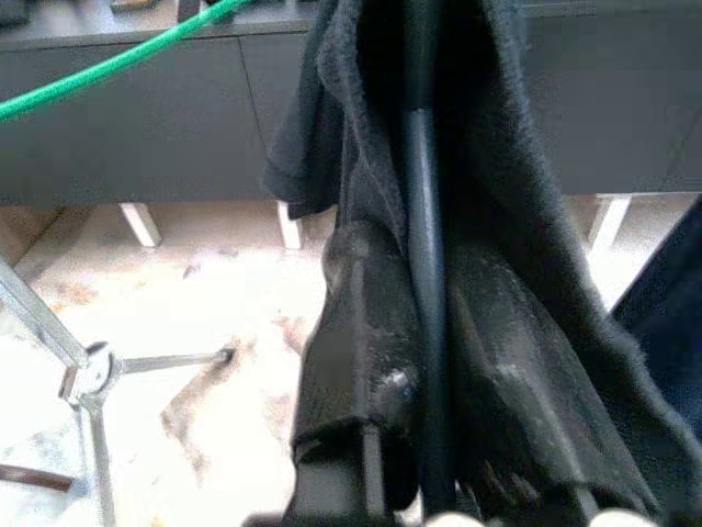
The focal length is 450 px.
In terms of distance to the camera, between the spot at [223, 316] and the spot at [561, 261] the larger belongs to the spot at [223, 316].
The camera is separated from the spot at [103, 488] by 23 inches.
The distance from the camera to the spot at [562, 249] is 3 inches.
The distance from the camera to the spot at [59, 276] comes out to 44 inches.
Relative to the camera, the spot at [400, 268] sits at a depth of 3 inches.
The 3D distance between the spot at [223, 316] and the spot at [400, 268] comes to 38 inches.
